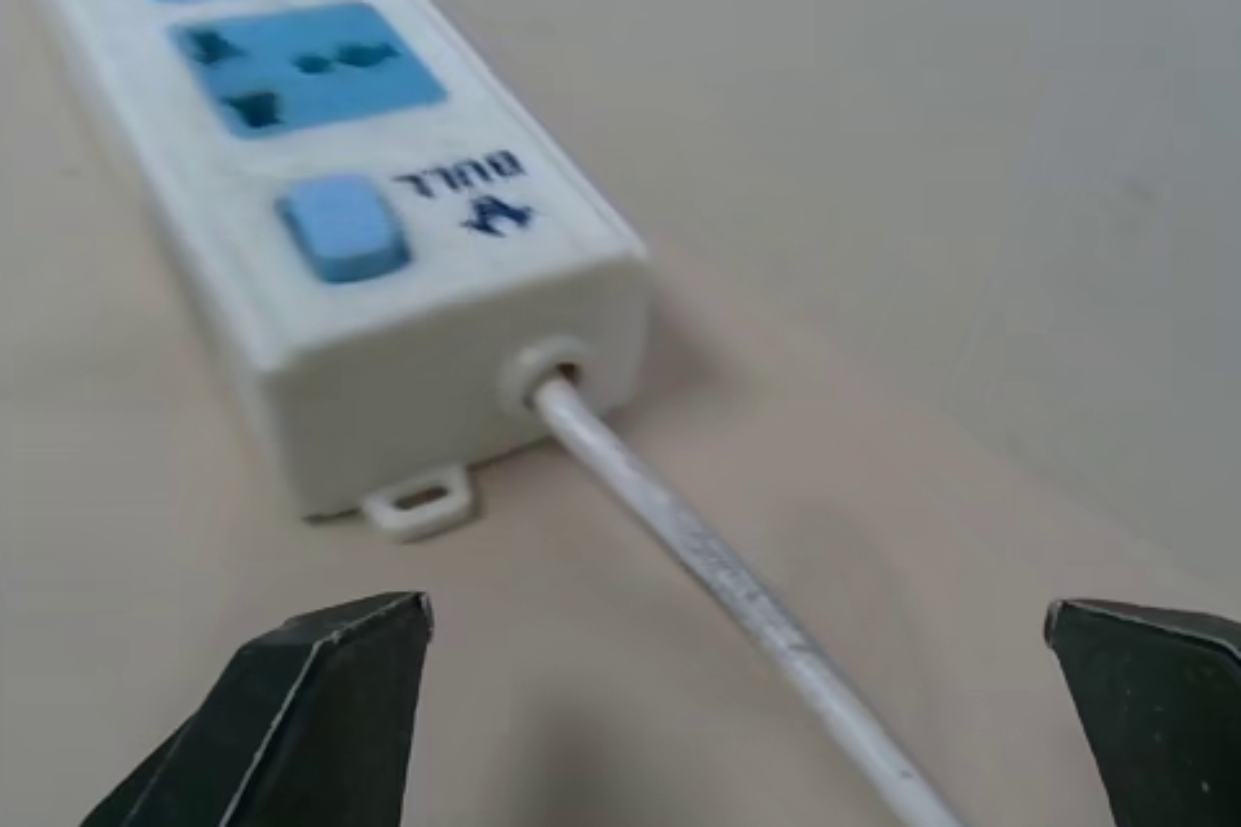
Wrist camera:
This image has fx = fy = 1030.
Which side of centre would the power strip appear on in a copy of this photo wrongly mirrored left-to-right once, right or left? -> Right
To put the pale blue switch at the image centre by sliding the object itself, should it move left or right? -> Right
